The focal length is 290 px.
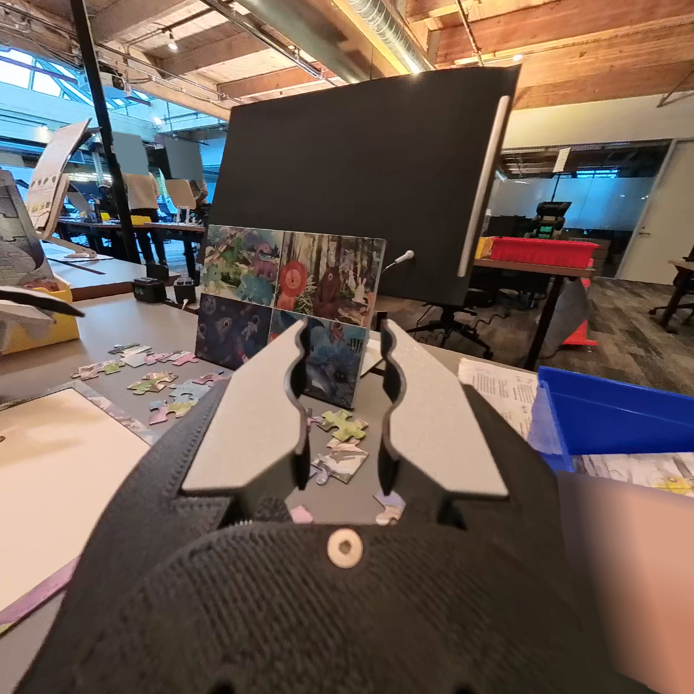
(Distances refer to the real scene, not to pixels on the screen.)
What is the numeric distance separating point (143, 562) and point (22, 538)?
0.29 meters

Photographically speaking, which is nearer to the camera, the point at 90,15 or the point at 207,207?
the point at 207,207

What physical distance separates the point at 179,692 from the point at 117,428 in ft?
1.26

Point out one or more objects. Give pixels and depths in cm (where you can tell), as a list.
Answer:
- black panel (356, 188): 40.5 cm
- paper sheet (499, 394): 43.8 cm
- yellow box (45, 330)

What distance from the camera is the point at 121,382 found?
1.380 ft

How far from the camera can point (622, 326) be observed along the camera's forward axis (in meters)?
3.11

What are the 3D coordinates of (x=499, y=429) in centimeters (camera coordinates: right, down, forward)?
(4.0, 2.2, 7.7)

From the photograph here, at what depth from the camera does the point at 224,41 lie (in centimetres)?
431.0

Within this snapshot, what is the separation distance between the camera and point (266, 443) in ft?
0.24

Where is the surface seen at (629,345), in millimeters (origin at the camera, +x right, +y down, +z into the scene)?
(2527, -18, 2608)

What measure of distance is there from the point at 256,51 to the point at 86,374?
18.574 ft

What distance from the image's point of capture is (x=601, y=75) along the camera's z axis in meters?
4.33

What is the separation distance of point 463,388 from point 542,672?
0.06m

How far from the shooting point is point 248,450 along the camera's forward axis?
7.1 centimetres

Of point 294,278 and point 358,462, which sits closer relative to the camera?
point 358,462

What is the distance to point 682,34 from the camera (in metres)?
3.51

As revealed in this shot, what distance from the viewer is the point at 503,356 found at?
223.7 cm

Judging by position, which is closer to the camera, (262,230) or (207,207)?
(262,230)
